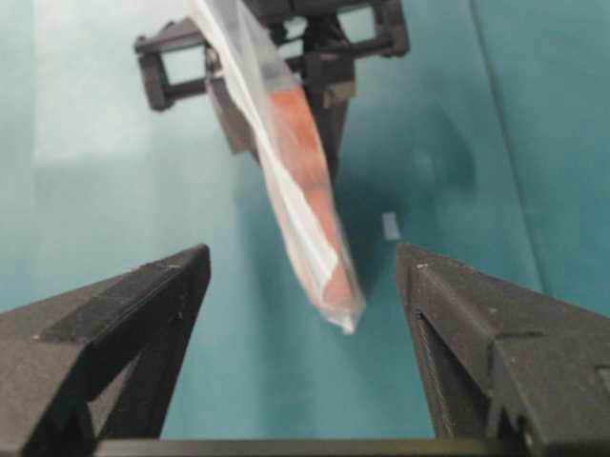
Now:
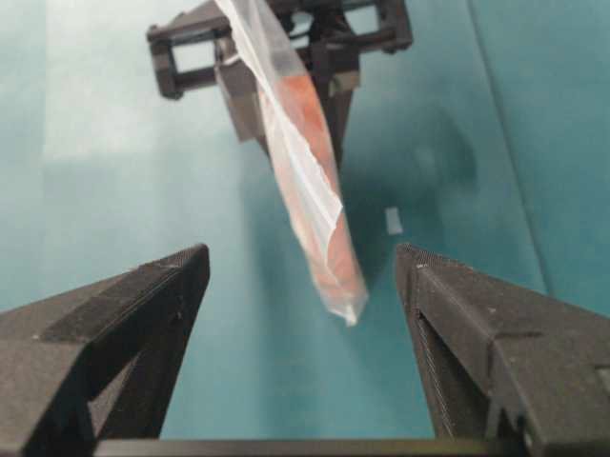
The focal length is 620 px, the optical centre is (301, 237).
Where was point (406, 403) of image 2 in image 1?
[405, 409]
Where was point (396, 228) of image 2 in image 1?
[393, 233]
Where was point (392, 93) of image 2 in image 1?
[389, 92]
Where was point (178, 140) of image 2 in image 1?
[172, 141]
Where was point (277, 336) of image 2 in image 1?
[275, 342]
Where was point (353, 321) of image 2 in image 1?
[351, 327]
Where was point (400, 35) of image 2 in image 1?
[397, 43]
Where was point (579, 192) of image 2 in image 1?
[579, 195]
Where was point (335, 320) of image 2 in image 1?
[334, 326]
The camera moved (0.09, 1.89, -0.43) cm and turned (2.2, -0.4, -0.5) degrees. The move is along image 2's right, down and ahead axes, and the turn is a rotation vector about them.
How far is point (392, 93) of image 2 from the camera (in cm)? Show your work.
Match in image 1: (389, 92)
Lens distortion: small
Corrected for the turn = (389, 92) rotated by (-2.2, 0.4, 0.5) degrees = (394, 118)
Shift in y = 118 - 93 = 25 px
Pixels from centre = 118 - 237 = -119 px
Depth = (focal length × move down - pixels from centre × move ahead) / shift = (620 × 1.89 - (-119) × (-0.43)) / 25 = (1171.8 - 51.17) / 25 = 1120.63 / 25 = 44.8 cm
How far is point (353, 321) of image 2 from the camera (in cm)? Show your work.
Match in image 1: (351, 327)
Lens distortion: small
Corrected for the turn = (351, 327) rotated by (-2.2, 0.4, 0.5) degrees = (355, 352)
Shift in y = 352 - 321 = 31 px
Pixels from centre = 352 - 237 = 115 px
Depth = (focal length × move down - pixels from centre × move ahead) / shift = (620 × 1.89 - 115 × (-0.43)) / 31 = (1171.8 - (-49.45)) / 31 = 1221.25 / 31 = 39.4 cm
